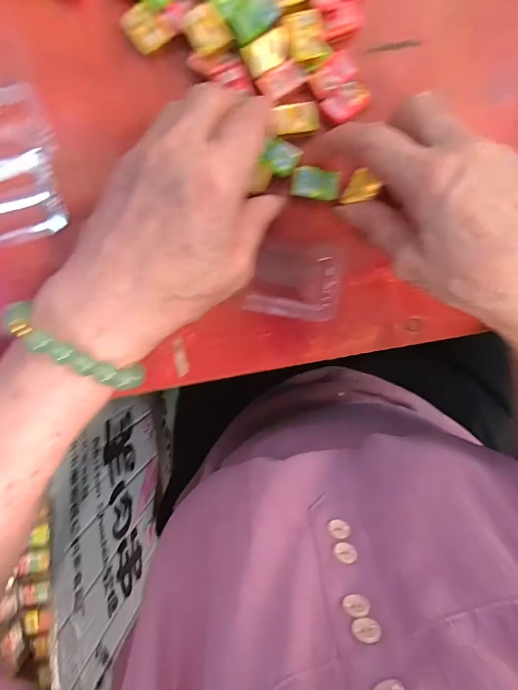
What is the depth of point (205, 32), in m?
0.232
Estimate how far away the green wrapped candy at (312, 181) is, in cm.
25.0
